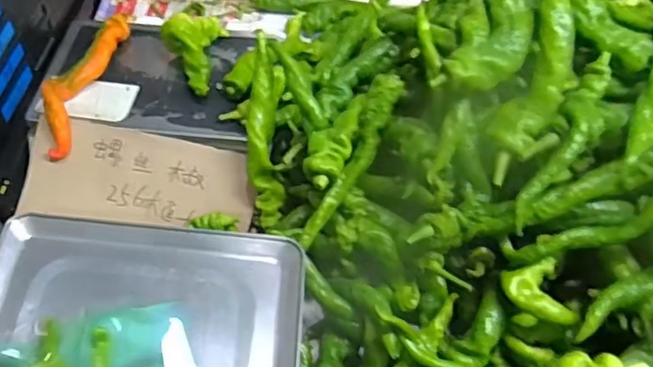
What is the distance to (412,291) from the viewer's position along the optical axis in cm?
67.3

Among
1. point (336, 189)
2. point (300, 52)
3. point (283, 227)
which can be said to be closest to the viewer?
point (336, 189)

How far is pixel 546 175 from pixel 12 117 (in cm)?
66.7

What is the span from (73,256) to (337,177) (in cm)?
30.1

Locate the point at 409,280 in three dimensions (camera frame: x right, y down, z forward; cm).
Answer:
(8.7, 10.9, 68.3)

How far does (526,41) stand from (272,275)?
0.337 meters

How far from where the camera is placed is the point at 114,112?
0.784 metres

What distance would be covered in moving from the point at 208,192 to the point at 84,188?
0.164 metres

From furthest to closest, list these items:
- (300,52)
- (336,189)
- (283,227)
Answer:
(300,52)
(283,227)
(336,189)

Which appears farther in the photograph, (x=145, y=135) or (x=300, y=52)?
(x=300, y=52)

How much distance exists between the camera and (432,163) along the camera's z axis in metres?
0.638

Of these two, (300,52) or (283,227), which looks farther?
(300,52)

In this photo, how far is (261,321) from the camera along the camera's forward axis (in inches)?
23.59

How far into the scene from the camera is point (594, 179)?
635 mm

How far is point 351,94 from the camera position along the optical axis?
745 mm

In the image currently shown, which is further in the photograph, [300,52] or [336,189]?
[300,52]

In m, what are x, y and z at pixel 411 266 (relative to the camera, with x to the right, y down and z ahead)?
(0.086, 0.092, 0.672)

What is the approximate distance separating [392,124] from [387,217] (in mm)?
105

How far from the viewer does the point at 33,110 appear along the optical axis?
0.762m

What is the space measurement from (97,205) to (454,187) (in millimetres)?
436

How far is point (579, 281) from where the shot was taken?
717 mm

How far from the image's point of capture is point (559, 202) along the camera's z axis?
62.6cm

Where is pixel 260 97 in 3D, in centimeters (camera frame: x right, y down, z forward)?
(-8.4, -10.3, 74.7)
